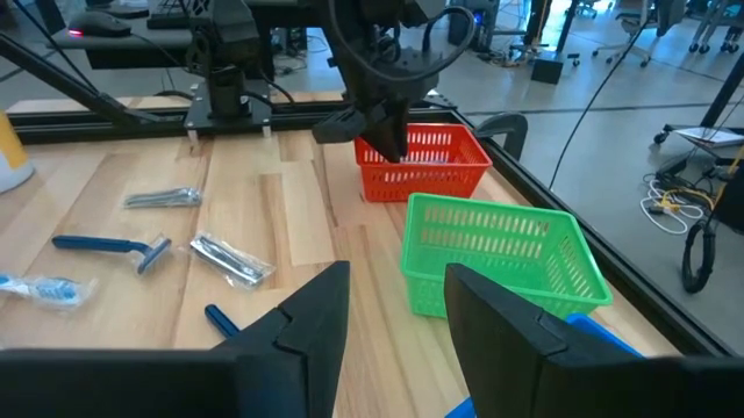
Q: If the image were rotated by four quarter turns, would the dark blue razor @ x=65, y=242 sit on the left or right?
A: left
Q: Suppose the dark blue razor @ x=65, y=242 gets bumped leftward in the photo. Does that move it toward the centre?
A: no
